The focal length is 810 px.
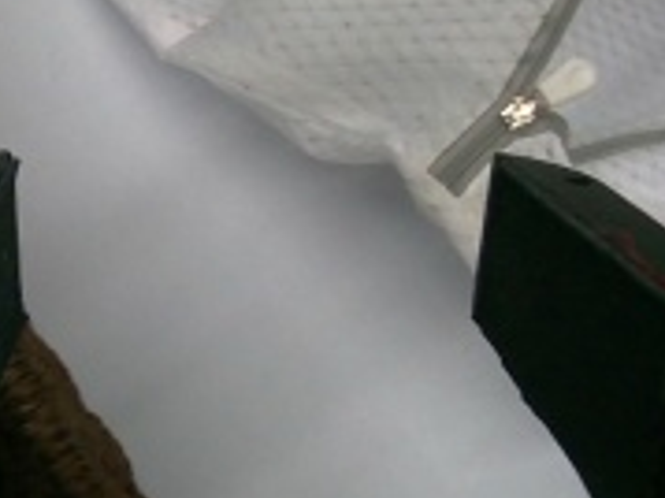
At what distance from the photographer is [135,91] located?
10.92 inches

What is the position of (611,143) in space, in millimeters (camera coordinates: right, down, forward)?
(90, -36, 286)

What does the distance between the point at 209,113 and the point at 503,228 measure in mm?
194

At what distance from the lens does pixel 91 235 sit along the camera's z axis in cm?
25.8

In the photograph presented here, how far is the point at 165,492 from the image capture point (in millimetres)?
235

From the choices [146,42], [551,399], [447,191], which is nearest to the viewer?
[551,399]

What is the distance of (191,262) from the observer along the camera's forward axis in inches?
10.22

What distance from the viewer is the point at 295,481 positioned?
9.50 inches

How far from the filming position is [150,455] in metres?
0.237

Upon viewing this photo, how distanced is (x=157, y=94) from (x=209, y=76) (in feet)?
0.121

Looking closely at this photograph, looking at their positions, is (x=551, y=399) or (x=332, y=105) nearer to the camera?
(x=551, y=399)

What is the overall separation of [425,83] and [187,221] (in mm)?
89

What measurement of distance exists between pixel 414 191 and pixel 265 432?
0.275 feet

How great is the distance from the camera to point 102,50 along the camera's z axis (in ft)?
0.924

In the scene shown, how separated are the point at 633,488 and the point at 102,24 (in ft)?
0.837

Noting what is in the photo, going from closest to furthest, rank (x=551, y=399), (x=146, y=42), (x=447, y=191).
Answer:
(x=551, y=399) → (x=447, y=191) → (x=146, y=42)

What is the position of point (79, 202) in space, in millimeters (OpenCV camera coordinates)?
(-85, -15, 261)

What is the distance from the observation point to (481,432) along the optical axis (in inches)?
9.97

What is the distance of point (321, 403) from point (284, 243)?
0.169ft

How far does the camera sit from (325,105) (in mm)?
242

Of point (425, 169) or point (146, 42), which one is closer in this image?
point (425, 169)

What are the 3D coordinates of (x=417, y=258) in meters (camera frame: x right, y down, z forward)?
(0.026, 0.002, 0.270)

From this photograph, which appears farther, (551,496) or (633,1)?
(633,1)
